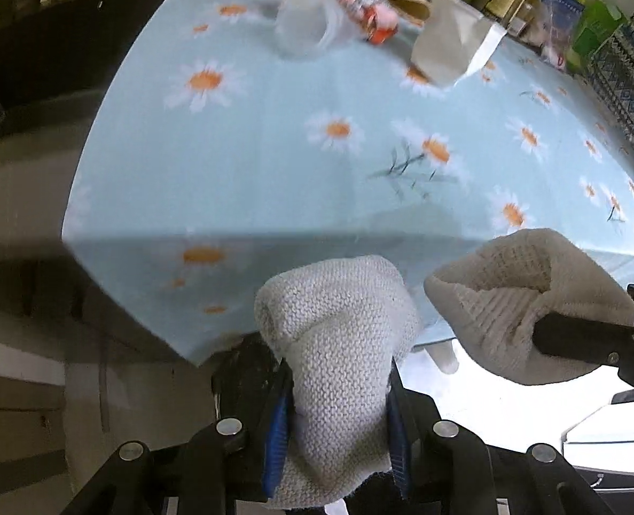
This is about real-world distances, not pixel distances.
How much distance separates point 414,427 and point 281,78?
0.23 metres

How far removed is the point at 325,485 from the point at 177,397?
0.93 m

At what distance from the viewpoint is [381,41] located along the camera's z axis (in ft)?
0.88

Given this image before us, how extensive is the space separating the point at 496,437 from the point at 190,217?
4.344 feet

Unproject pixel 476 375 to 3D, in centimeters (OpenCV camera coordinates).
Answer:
(59.9, 43.8, 108.1)

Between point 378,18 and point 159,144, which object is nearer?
point 159,144

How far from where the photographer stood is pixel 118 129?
0.17 m

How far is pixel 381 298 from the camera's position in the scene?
10.9 cm

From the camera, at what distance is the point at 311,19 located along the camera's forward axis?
0.694 feet

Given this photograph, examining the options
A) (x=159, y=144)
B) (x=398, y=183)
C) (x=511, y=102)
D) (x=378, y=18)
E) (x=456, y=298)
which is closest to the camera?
(x=456, y=298)

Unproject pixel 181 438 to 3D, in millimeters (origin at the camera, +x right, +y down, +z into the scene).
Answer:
(-407, 515, 797)

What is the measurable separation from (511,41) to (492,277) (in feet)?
1.83

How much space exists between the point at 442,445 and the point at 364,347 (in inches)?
1.54

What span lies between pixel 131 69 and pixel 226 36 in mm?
87

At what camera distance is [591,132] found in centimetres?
36.4

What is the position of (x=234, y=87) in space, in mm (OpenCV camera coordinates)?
(-59, -120, 206)

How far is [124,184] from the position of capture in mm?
160

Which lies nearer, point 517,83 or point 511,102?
point 511,102

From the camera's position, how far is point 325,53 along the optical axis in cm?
24.6

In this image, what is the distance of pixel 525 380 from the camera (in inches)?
4.83

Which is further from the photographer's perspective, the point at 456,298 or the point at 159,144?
the point at 159,144

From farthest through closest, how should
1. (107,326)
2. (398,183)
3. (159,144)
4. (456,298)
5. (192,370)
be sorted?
(192,370), (107,326), (398,183), (159,144), (456,298)

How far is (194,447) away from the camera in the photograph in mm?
65
